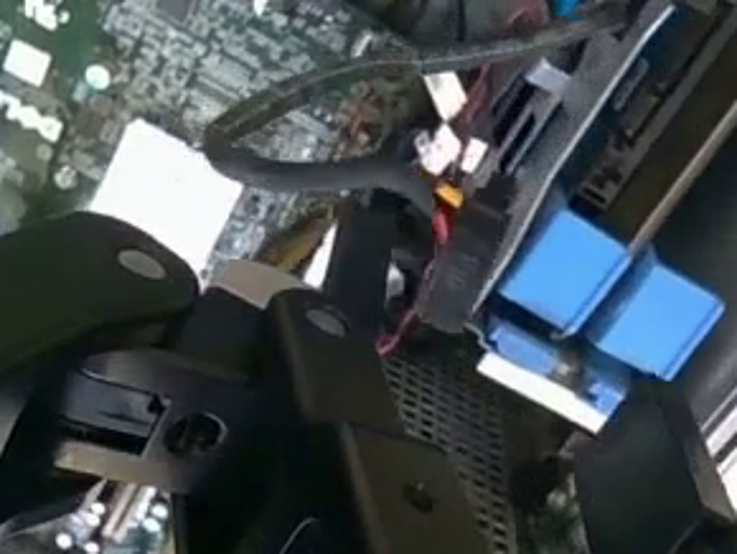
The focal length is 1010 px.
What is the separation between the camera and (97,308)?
0.098 metres

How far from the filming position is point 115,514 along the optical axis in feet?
1.433

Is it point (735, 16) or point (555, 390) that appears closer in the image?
point (735, 16)

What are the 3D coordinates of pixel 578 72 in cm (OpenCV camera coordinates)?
(5.4, -5.2, 26.1)

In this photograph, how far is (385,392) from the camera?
4.17 inches

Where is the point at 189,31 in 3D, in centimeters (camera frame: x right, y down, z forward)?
(-6.0, -8.2, 35.8)

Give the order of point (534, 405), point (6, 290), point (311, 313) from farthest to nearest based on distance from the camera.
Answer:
point (534, 405) → point (311, 313) → point (6, 290)

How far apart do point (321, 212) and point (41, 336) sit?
23.6cm

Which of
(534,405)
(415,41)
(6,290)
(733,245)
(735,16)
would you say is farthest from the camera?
(415,41)

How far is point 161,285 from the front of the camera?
0.349 feet

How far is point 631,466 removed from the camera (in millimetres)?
139

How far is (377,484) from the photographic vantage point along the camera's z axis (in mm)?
87

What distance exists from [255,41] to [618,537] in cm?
26.2

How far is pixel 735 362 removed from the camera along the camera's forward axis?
0.834 feet

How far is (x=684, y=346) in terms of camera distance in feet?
0.799

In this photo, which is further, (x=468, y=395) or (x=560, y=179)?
(x=468, y=395)

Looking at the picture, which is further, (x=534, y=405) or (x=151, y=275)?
(x=534, y=405)

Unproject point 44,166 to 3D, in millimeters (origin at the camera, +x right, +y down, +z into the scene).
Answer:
(-116, -39, 382)

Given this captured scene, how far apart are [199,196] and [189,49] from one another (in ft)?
0.169

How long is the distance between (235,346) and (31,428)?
0.87 inches

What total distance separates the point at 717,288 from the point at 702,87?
0.247 ft

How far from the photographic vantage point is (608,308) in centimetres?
25.0
